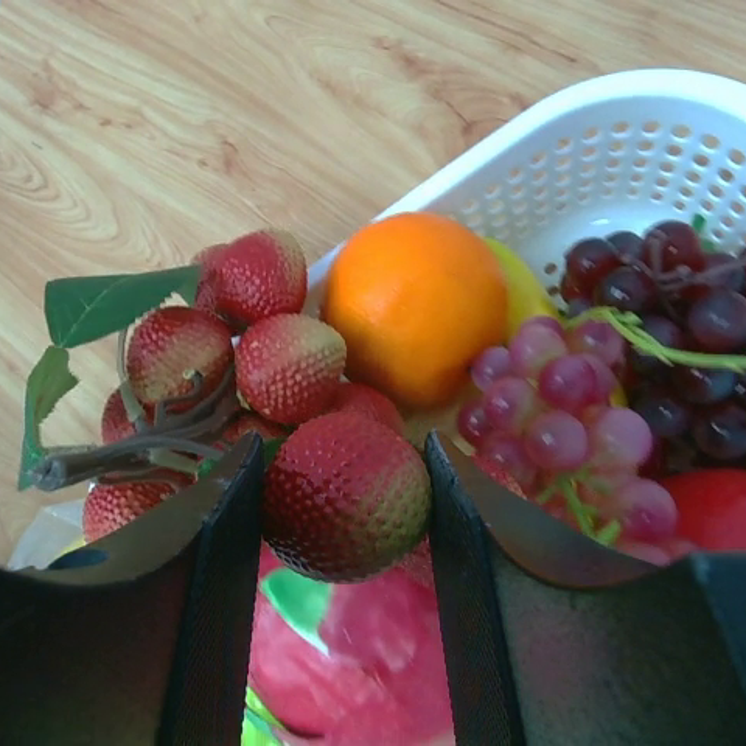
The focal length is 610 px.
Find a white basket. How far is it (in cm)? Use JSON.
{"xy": [623, 151], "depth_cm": 26.6}
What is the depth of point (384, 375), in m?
0.22
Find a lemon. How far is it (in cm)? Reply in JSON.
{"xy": [530, 302], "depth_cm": 24.8}
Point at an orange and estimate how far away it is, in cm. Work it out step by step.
Location: (415, 296)
Edge pixels: (345, 246), (472, 358)
Size in the image = √((472 - 345)² + (358 - 246)²) = 169 px
Real size ≈ 6.4 cm
Depth = focal length × real size / size in the image = 610 × 6.4 / 169 = 23.1 cm
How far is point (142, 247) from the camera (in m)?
0.41
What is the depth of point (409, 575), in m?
0.17
